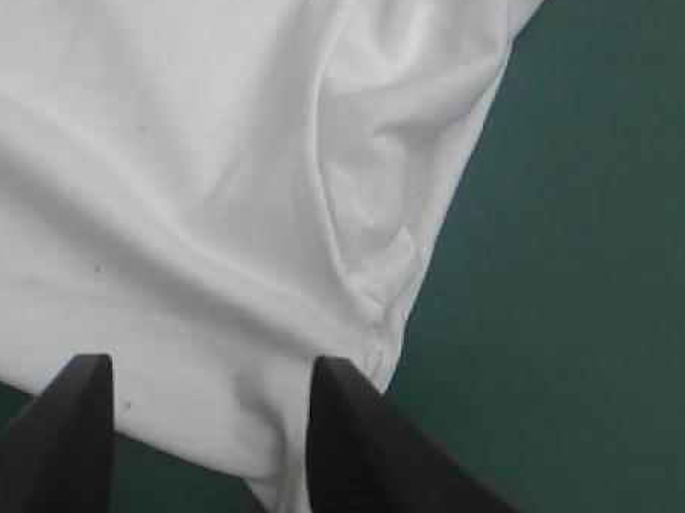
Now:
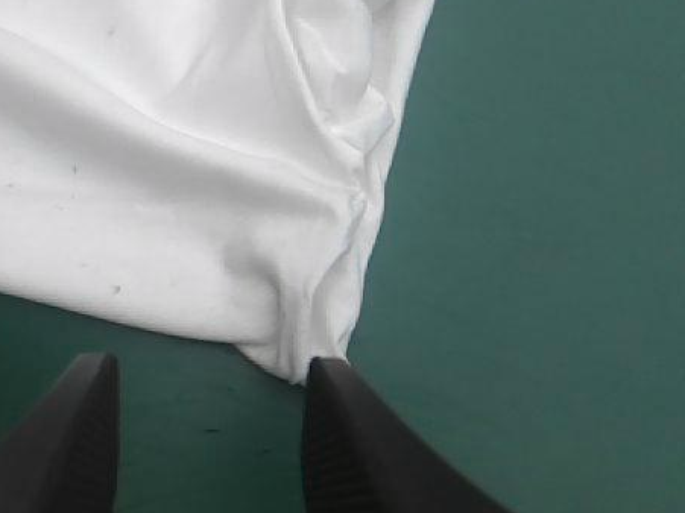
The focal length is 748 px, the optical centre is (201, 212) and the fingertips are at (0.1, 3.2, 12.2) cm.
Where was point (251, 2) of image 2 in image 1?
[286, 126]
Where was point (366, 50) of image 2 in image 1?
[399, 202]
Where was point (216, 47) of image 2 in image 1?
[247, 167]
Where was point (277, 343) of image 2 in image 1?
[278, 485]
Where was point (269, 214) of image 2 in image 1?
[282, 355]
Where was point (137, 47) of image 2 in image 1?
[167, 150]
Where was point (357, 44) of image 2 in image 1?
[390, 197]
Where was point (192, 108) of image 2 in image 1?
[216, 228]
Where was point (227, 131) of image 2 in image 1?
[249, 259]
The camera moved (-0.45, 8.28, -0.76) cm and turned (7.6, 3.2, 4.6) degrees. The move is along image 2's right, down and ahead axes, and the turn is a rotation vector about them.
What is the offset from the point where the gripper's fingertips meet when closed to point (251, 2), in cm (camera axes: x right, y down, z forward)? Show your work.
Match in image 1: (286, 126)
Lens distortion: small
Corrected for the turn = (286, 126) rotated by (-7.6, -3.2, -4.6) degrees = (240, 221)
Parallax in y = 221 − 2 = 219 px
Pixels from centre = 221 − 212 = 9 px
Depth = (focal length × move down − pixels from centre × move ahead) / parallax = (748 × 8.28 − 9 × (-0.76)) / 219 = (6193.44 − (-6.84)) / 219 = 6200.28 / 219 = 28.3 cm
Right of the camera = (x − centre x) × depth / focal length = (251 − 201) × 28.3 / 748 = 1.9 cm
Down from the camera = (y − centre y) × depth / focal length = (2 − 212) × 28.3 / 748 = -7.9 cm
From the fingertips = (right, down, depth) − fingertips = (1.9, -7.9, 28.3) − (0.1, 3.2, 12.2) = (1.8, -11.1, 16.1) cm
Is that point where the fingertips would close? no
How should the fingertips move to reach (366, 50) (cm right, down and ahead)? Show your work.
Match in image 1: (399, 202)
Lens distortion: small
Corrected for the turn = (399, 202) rotated by (-7.6, -3.2, -4.6) degrees = (358, 287)
Parallax in y = 287 − 50 = 237 px
Pixels from centre = 287 − 212 = 75 px
Depth = (focal length × move down − pixels from centre × move ahead) / parallax = (748 × 8.28 − 75 × (-0.76)) / 237 = (6193.44 − (-57)) / 237 = 6250.44 / 237 = 26.4 cm
Right of the camera = (x − centre x) × depth / focal length = (366 − 201) × 26.4 / 748 = 5.8 cm
Down from the camera = (y − centre y) × depth / focal length = (50 − 212) × 26.4 / 748 = -5.7 cm
From the fingertips = (right, down, depth) − fingertips = (5.8, -5.7, 26.4) − (0.1, 3.2, 12.2) = (5.7, -8.9, 14.2) cm
Is that point where the fingertips would close? no
